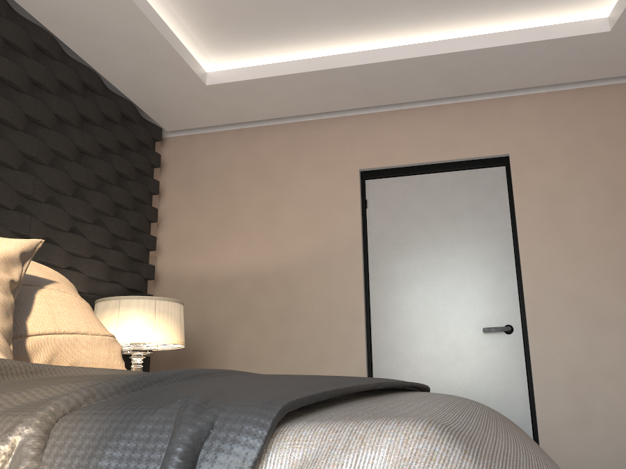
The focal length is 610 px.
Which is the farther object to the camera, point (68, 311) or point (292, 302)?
point (292, 302)

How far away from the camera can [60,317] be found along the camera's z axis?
1.61 metres

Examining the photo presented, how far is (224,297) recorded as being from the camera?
4.18 metres

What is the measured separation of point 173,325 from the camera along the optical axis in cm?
311

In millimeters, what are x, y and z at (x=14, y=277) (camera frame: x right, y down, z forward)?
(-661, 96, 1421)

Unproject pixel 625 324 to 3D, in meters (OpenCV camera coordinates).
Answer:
(1.83, 0.53, 3.45)

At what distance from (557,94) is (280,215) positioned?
79.3 inches

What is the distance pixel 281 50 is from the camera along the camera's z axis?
381 cm

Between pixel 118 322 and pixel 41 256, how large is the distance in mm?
532

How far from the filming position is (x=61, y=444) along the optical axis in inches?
21.7

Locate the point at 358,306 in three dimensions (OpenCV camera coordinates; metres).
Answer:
(0.29, 0.46, 3.91)

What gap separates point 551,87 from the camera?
3.93 meters

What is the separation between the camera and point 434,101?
412 centimetres

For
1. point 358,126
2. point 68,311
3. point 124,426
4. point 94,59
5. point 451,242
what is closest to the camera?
point 124,426

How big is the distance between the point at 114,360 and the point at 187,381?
1092 mm

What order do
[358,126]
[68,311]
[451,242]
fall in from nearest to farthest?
[68,311]
[451,242]
[358,126]

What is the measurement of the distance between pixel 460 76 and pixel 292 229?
148cm

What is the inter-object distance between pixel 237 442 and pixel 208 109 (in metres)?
3.87

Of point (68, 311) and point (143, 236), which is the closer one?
point (68, 311)

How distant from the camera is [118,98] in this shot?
398 cm

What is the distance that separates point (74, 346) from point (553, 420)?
2815 millimetres

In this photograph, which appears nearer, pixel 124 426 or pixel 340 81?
pixel 124 426

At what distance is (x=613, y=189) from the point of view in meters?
3.66
